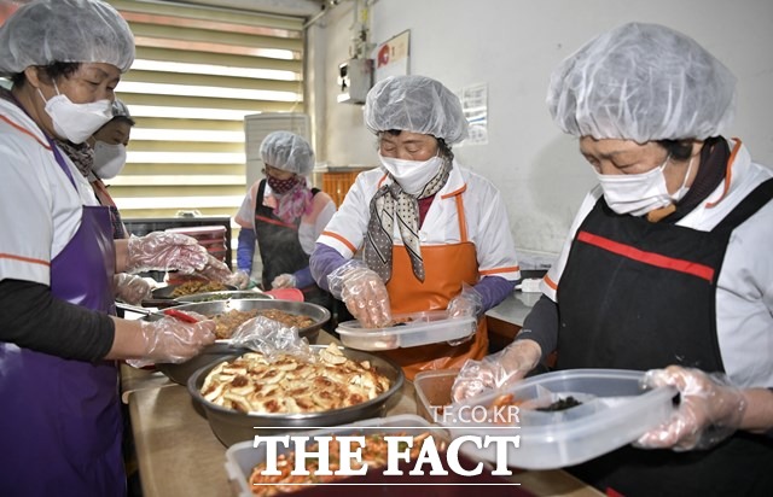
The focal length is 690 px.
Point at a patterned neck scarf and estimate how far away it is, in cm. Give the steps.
Location: (404, 223)
Opposite edges: (376, 272), (443, 161)
Span in pixels = sqrt((443 - 376)**2 + (272 - 161)**2) = 130 px
True span ~ 37.3 cm
Distance = focal length * true span / span in pixels = 690 * 37.3 / 130 = 198.0 cm
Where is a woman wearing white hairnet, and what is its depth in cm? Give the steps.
Location: (418, 226)
Opposite edges: (408, 76), (428, 368)
Span in pixels = sqrt((428 - 408)**2 + (368 - 76)**2) = 293 px
True span ~ 83.2 cm
Distance = focal length * true span / span in pixels = 690 * 83.2 / 293 = 195.9 cm
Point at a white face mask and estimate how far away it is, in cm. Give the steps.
Location: (640, 191)
Opposite edges: (604, 194), (686, 186)
Span in pixels = sqrt((686 - 604)**2 + (194 - 186)**2) = 82 px
True span ~ 14.8 cm
Distance = focal length * true span / span in pixels = 690 * 14.8 / 82 = 124.5 cm
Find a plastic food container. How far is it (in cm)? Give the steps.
Location: (567, 427)
Opposite edges: (443, 425), (670, 403)
Span in pixels = sqrt((670 - 443)**2 + (425 - 403)**2) = 228 px
True span ~ 32.9 cm
Distance = focal length * true span / span in pixels = 690 * 32.9 / 228 = 99.6 cm
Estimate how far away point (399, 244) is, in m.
1.965
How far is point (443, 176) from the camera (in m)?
1.962
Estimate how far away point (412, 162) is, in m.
1.891
